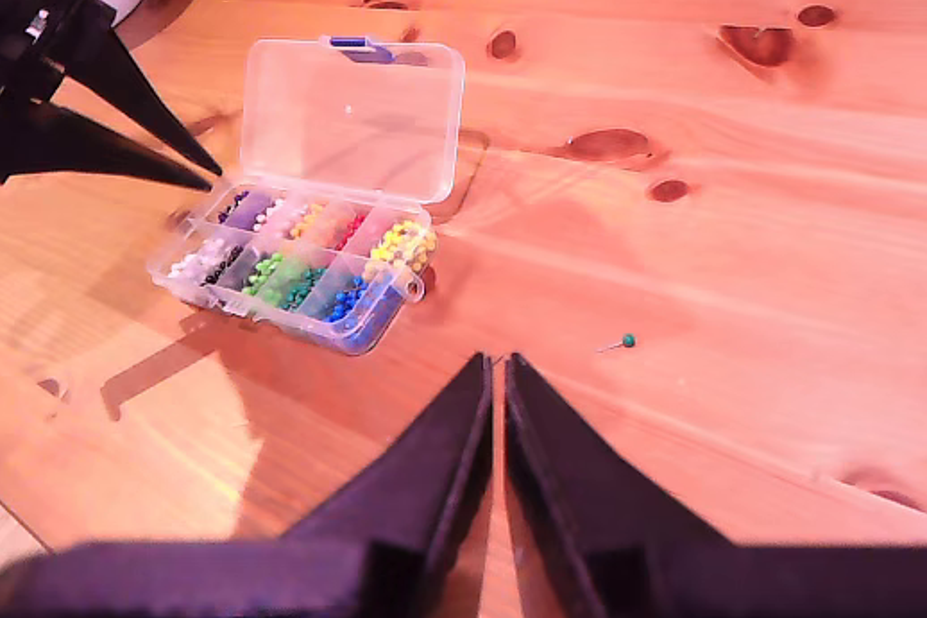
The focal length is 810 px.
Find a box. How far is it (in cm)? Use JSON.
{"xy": [296, 248], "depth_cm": 34.3}
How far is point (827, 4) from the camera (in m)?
0.345
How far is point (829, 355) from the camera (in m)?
0.236
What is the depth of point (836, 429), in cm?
22.0
